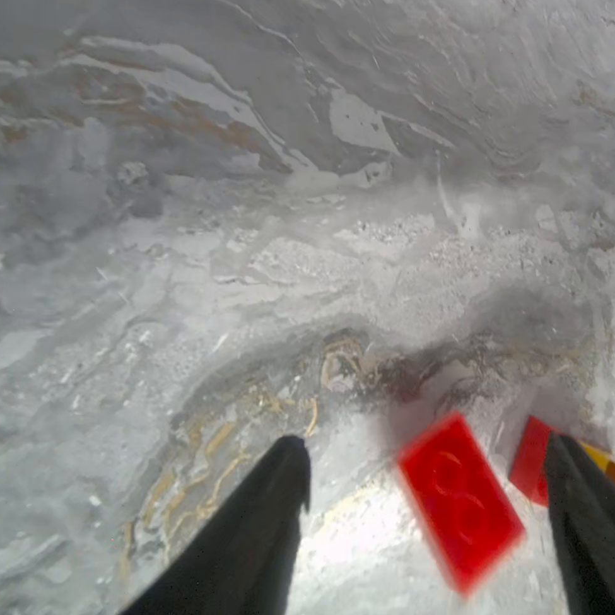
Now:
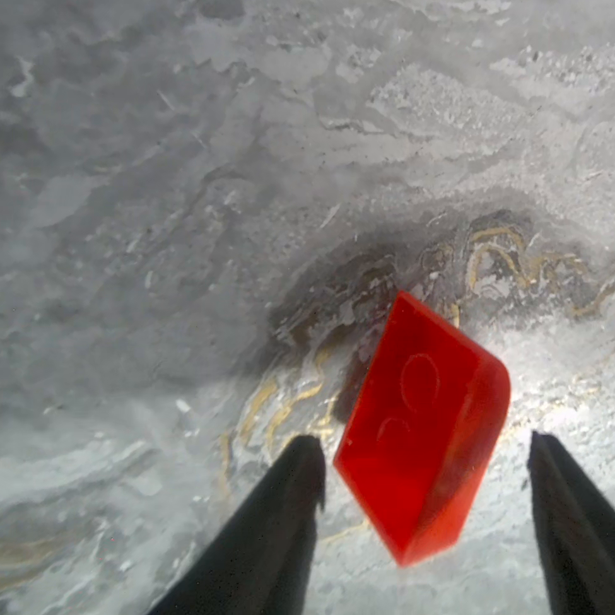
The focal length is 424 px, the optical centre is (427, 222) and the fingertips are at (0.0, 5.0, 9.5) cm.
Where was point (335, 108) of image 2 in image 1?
[225, 269]
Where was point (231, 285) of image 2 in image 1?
[141, 400]
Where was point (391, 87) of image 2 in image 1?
[265, 253]
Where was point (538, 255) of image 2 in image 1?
[373, 357]
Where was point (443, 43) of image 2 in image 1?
[301, 223]
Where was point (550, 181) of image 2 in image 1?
[379, 306]
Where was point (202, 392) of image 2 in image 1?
[112, 487]
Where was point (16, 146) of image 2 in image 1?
out of view
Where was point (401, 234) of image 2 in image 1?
[272, 351]
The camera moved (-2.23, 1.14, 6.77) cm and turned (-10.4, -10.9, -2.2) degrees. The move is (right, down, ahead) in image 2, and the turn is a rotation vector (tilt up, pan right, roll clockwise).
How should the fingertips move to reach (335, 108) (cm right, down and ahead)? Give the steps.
Match in image 1: (225, 269)
Lens distortion: small, but non-square pixels can throw off triangulation
Depth by eye ≈ 11.0 cm
Right of the camera ≈ -2.4 cm
Down from the camera ≈ -2.8 cm
Offset = (right, down, depth) − fingertips = (-2.4, -2.8, 11.0) − (0.0, 5.0, 9.5) = (-2.4, -7.8, 1.5) cm
Would the fingertips close on that exact spot? no
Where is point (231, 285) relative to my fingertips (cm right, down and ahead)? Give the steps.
Match in image 1: (141, 400)
Lens distortion: small
Without the rotation = (141, 400) rotated by (10.4, 10.9, 2.2) degrees = (253, 295)
Disparity in x = 253 − 231 = 22 px
Pixels from centre = 253 − 427 = -174 px
Depth = (focal length × move right − pixels from centre × move ahead) ÷ disparity = (424 × (-2.23) − (-174) × 6.77) ÷ 22 = (-945.52 − (-1177.98)) ÷ 22 = 232.46 ÷ 22 = 10.6 cm
Right of the camera = (x − centre x) × depth ÷ focal length = (231 − 427) × 10.6 ÷ 424 = -4.9 cm
Down from the camera = (y − centre y) × depth ÷ focal length = (285 − 222) × 10.6 ÷ 424 = 1.6 cm
Offset = (right, down, depth) − fingertips = (-4.9, 1.6, 10.6) − (0.0, 5.0, 9.5) = (-4.9, -3.4, 1.1) cm
Would the fingertips close on that exact spot? no
